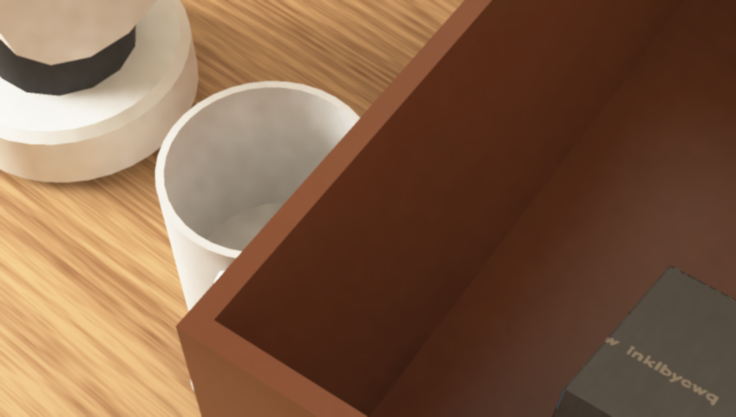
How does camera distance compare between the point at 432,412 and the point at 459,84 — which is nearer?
the point at 459,84

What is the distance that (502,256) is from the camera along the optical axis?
0.540 m

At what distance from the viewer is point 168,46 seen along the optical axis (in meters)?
0.568

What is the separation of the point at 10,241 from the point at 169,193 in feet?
0.345

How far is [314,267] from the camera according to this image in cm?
37.5

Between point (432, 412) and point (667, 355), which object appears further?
point (432, 412)

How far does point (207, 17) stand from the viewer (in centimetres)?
62.4

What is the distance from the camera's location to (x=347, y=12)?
625 millimetres

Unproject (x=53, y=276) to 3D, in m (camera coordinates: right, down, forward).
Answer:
(-0.131, 0.028, 0.542)

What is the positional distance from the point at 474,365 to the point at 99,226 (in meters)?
0.172

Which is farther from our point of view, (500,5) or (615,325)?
(615,325)

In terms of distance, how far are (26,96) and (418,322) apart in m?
0.197

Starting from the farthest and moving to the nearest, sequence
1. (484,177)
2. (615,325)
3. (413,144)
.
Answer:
(615,325)
(484,177)
(413,144)

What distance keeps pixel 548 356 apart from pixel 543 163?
0.082 meters

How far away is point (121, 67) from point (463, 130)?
19.3cm

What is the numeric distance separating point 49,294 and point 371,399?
14.6 centimetres

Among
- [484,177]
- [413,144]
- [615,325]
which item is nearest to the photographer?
[413,144]

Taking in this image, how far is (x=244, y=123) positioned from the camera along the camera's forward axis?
50.9 cm

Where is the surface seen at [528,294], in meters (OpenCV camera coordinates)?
(0.065, 0.035, 0.529)

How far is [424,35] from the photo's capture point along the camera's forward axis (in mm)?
615

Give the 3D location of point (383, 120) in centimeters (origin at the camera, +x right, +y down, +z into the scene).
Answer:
(0.4, -2.5, 36.9)

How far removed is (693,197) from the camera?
555 millimetres

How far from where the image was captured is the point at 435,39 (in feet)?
1.267
